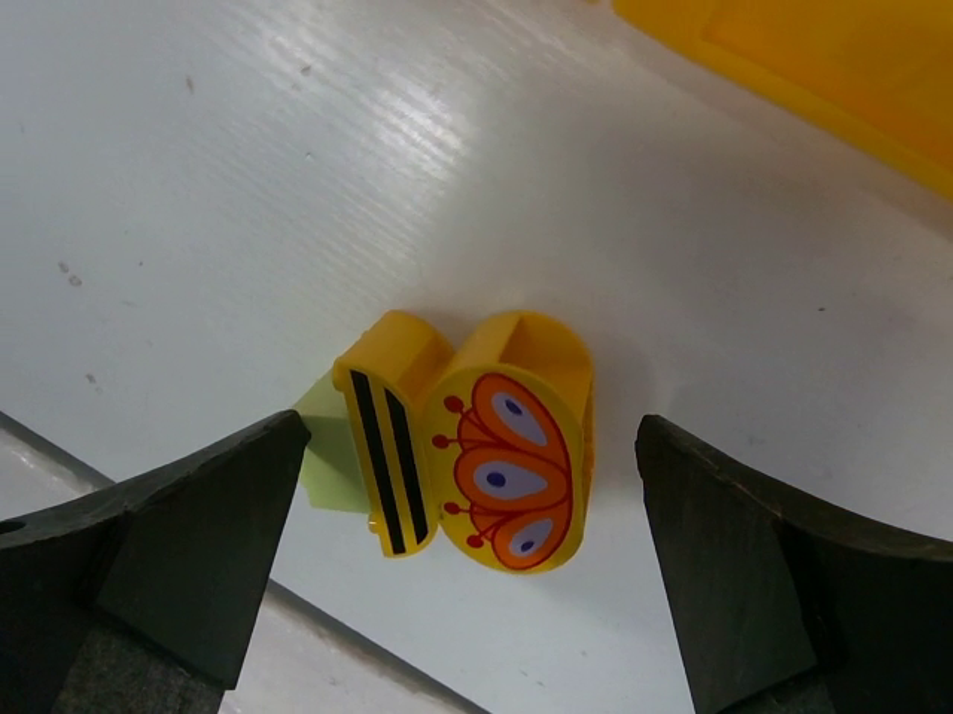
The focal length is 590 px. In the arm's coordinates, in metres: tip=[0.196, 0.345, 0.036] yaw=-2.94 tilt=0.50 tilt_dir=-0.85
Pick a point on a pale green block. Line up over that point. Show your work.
Pale green block: pixel (332, 479)
Where the gripper would land: (467, 426)
Gap right in the picture ≈ -0.035 m
Gap up in the picture ≈ -0.016 m
Picture right, in the arm's axes = (cos(yaw), sin(yaw)) = (cos(-2.94), sin(-2.94)) = (-0.980, -0.200)
Picture up, in the arm's axes = (-sin(yaw), cos(yaw)) = (0.200, -0.980)
Move = gap right × picture right + gap up × picture up = -0.035 × (-0.980, -0.200) + (-0.016) × (0.200, -0.980) = (0.031, 0.023) m
New position = tip + move = (0.196, 0.345) + (0.031, 0.023) = (0.227, 0.368) m
Length of the move = √(0.031² + 0.023²) = 0.039 m
Already lined up (within 0.02 m)? 0.039 ≥ 0.02, so no
